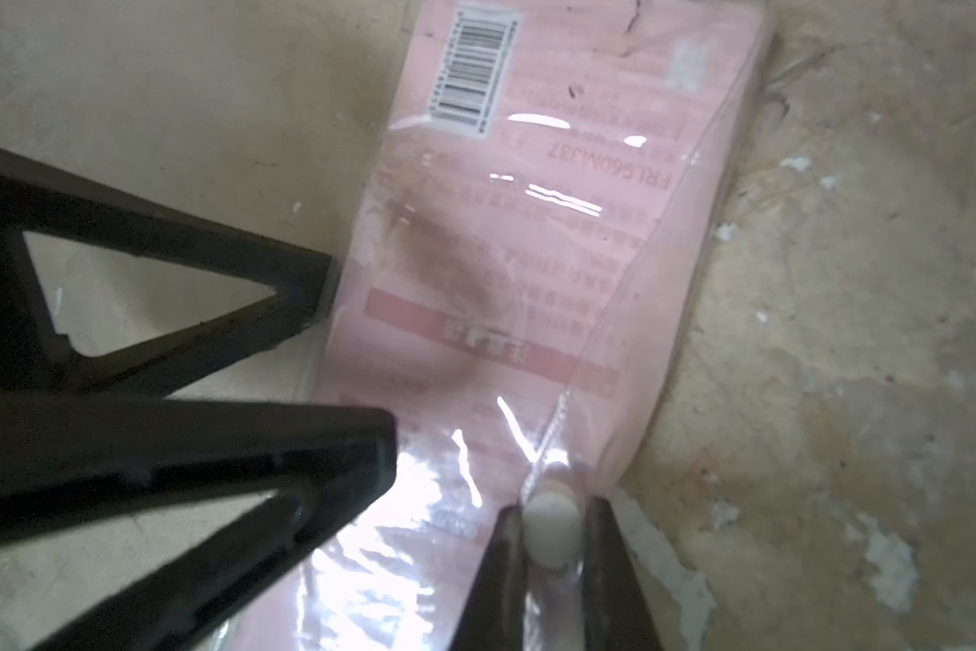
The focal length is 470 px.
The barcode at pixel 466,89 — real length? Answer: 2.9 centimetres.
